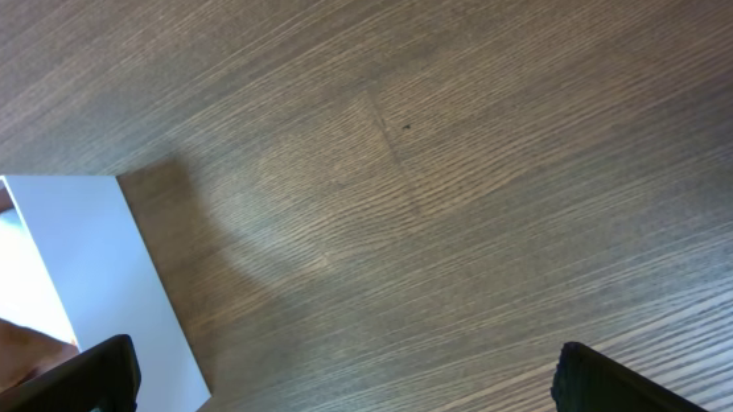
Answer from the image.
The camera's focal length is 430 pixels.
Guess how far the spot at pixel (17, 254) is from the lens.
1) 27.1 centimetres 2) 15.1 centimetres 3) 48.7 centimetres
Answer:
1) 27.1 centimetres
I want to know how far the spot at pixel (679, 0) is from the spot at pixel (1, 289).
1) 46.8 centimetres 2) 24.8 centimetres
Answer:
1) 46.8 centimetres
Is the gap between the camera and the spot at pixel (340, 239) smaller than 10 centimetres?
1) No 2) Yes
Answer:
1) No
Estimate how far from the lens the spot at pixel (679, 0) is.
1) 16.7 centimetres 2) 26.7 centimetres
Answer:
2) 26.7 centimetres
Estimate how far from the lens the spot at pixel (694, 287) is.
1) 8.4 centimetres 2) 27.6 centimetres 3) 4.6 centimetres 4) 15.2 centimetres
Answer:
2) 27.6 centimetres
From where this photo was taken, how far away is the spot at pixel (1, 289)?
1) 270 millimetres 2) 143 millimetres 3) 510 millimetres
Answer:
1) 270 millimetres
